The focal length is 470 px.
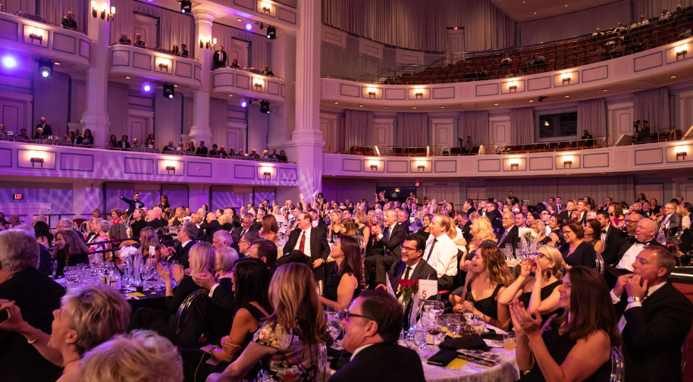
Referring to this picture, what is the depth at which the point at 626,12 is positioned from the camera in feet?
65.1

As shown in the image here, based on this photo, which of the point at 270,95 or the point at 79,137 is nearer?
the point at 79,137

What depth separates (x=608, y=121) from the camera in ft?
59.1

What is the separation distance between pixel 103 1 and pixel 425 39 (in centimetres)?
1449

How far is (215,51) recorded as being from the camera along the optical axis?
56.0 ft

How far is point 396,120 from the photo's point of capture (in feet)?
70.2

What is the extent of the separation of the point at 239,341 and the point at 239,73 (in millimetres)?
15378

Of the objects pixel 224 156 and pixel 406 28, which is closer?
pixel 224 156

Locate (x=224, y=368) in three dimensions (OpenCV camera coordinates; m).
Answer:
(-0.70, 1.01, 2.68)

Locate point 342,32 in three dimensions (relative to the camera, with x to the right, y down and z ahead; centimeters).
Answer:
(-19, -701, 2086)

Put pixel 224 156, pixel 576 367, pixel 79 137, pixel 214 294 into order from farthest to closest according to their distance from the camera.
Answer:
pixel 224 156, pixel 79 137, pixel 214 294, pixel 576 367

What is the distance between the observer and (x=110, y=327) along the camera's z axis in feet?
6.41

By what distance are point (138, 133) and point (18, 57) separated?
4.11m

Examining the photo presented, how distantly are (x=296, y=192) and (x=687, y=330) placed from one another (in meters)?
15.8

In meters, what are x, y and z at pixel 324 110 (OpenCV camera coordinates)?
(-0.93, -3.49, 20.33)

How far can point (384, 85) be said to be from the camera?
19.2 m

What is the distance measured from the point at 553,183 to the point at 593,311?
1799 centimetres

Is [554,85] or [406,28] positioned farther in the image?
[406,28]

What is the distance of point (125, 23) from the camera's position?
16.0 meters

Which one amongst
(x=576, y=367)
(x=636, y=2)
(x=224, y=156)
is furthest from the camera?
(x=636, y=2)

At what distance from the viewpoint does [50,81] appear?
14.5 metres

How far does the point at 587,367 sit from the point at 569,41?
21547 millimetres

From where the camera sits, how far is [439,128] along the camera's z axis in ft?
69.8
